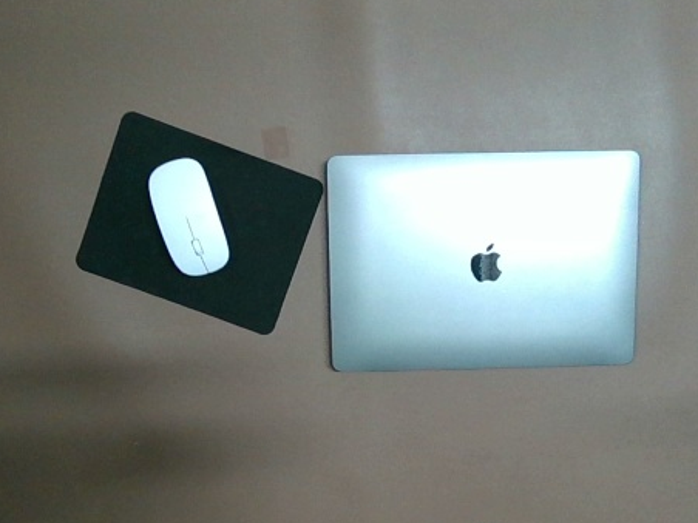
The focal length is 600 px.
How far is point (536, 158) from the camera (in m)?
0.576
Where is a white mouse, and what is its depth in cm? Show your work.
Location: (182, 201)
Endpoints: (169, 163), (207, 274)
Apparent size = √((207 − 169)² + (274 − 163)²) = 117 px
Real size ≈ 11.0 cm
Distance = focal length × real size ÷ apparent size = 600 × 11.0 ÷ 117 = 56.4 cm
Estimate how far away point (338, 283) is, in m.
0.589
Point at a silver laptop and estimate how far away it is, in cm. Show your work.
Location: (474, 259)
Endpoints: (329, 264), (636, 257)
Apparent size = √((636 − 329)² + (264 − 257)²) = 307 px
Real size ≈ 30.3 cm
Distance = focal length × real size ÷ apparent size = 600 × 30.3 ÷ 307 = 59.2 cm
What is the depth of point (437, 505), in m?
0.623
